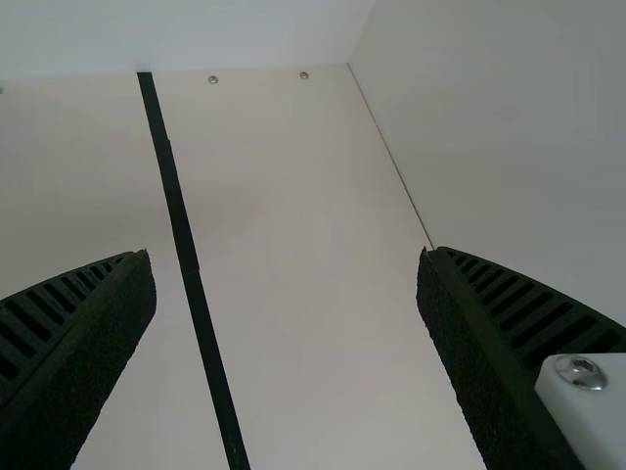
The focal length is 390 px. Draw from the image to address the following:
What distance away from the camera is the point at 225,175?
484mm

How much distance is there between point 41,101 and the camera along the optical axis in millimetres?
458

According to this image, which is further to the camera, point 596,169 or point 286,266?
point 286,266

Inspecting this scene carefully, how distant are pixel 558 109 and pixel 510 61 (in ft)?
0.23

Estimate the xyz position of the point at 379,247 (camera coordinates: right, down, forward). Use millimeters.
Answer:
(85, 17, 501)

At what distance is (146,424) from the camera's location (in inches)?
13.88

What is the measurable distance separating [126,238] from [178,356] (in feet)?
0.46

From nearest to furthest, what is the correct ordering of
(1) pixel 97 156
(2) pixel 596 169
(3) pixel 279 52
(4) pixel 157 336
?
(2) pixel 596 169 → (4) pixel 157 336 → (1) pixel 97 156 → (3) pixel 279 52

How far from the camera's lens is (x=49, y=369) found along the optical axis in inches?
2.68

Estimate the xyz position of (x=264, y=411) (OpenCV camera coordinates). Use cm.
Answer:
(-4.9, 17.8, 38.4)

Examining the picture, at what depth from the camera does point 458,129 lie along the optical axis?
448mm

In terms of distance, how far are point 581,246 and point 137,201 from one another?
45.7cm

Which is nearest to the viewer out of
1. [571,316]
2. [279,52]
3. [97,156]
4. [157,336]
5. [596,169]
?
[571,316]

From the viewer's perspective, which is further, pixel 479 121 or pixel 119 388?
pixel 479 121

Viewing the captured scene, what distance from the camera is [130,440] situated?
1.130 feet

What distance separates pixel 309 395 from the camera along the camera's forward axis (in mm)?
402

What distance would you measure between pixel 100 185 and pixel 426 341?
0.42 metres

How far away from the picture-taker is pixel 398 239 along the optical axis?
0.52 metres

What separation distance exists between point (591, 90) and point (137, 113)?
48.7 centimetres

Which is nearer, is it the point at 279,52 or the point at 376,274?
the point at 376,274

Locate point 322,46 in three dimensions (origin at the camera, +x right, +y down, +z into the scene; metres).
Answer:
(0.013, -0.285, 0.581)

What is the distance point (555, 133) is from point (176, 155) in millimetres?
412

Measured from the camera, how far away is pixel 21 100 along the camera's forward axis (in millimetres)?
452
